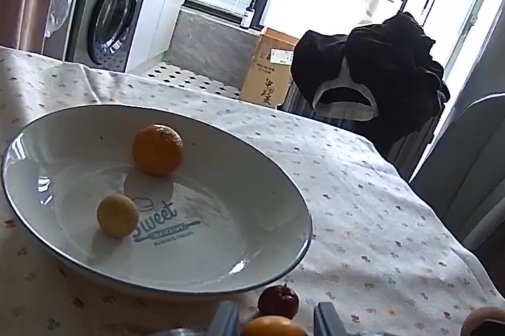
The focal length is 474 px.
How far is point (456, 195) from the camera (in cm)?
111.8
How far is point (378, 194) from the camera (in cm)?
47.7
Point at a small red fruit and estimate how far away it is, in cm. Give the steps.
Position in the image: (278, 302)
Edge pixels: (258, 298), (299, 303)
Size in the image = √((299 − 258)² + (303 − 298)²) = 41 px
Physical size ≈ 2.4 cm
Depth = focal length × physical size / size in the image = 474 × 2.4 / 41 = 27.7 cm
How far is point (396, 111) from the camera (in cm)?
122.8
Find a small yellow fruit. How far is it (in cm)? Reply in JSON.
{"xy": [117, 214], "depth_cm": 27.3}
